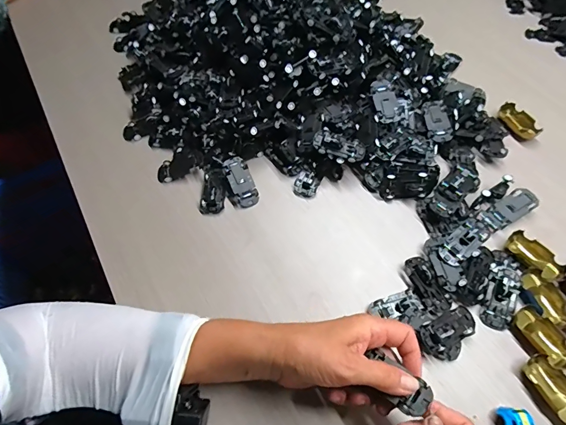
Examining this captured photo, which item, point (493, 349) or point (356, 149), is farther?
point (356, 149)

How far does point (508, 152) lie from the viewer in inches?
19.02

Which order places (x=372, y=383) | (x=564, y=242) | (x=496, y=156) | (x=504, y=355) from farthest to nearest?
(x=496, y=156)
(x=564, y=242)
(x=504, y=355)
(x=372, y=383)

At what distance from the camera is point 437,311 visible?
37.1 centimetres

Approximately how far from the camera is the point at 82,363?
30.3cm

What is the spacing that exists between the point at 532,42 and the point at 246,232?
1.920 feet

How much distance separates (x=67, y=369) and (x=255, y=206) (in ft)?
0.84

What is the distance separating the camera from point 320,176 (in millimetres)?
466

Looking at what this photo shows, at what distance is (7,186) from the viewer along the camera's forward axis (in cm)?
96.0

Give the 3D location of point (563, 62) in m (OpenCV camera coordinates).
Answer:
(0.451, -0.239, 0.593)

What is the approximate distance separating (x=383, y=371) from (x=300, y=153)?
28.4 centimetres

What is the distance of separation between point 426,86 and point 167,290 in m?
0.44

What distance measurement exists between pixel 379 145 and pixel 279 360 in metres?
0.29

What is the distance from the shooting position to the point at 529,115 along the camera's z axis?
20.05 inches

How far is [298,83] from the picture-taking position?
493mm

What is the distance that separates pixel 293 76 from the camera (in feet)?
1.59

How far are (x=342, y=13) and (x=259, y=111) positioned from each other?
6.82 inches

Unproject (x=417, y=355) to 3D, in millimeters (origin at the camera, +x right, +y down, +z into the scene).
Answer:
(115, 124, 303)

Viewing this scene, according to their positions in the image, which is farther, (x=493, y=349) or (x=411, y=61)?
(x=411, y=61)

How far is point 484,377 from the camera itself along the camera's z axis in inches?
13.63

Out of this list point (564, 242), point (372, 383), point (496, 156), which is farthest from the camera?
point (496, 156)

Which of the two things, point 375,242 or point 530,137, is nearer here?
point 375,242

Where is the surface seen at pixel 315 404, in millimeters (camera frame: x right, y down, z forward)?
(30, 183, 333)
